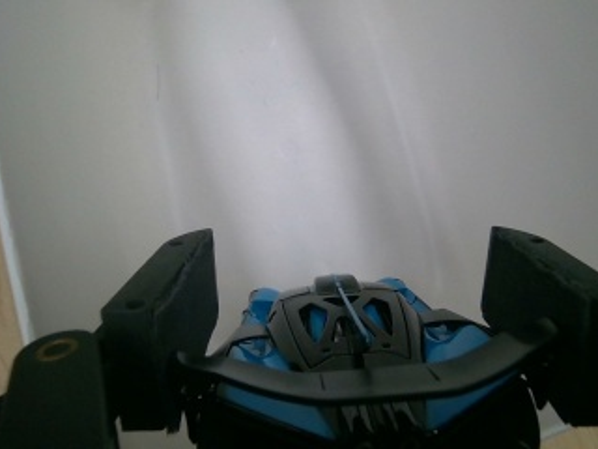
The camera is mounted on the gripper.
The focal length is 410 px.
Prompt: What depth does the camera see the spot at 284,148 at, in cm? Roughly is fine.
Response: 25 centimetres

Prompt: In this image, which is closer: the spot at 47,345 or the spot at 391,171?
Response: the spot at 47,345

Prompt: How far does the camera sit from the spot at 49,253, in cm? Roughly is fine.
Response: 22 centimetres

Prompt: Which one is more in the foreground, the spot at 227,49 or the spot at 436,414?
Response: the spot at 436,414

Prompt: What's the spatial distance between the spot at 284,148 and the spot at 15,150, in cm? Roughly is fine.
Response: 15 centimetres

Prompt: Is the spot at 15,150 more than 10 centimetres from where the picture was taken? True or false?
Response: true

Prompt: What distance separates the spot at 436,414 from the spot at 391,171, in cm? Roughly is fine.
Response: 21 centimetres

